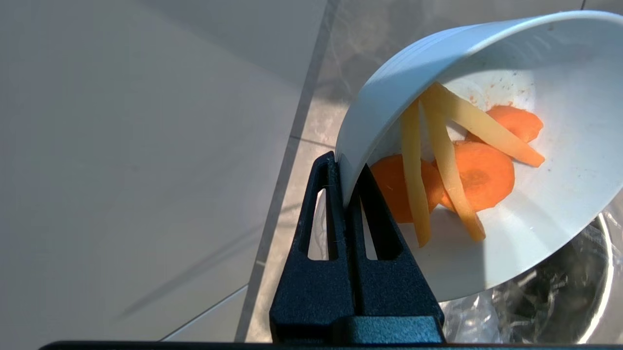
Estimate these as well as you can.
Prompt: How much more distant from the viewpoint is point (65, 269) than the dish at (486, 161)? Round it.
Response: approximately 0.05 metres

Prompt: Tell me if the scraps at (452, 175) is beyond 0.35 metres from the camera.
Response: nope

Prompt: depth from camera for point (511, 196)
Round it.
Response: approximately 0.16 metres

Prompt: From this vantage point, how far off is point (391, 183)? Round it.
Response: approximately 0.15 metres

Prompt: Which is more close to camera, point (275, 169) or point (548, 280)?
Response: point (548, 280)

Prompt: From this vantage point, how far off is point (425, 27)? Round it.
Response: approximately 0.52 metres

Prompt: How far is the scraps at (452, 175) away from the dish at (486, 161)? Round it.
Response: approximately 0.02 metres

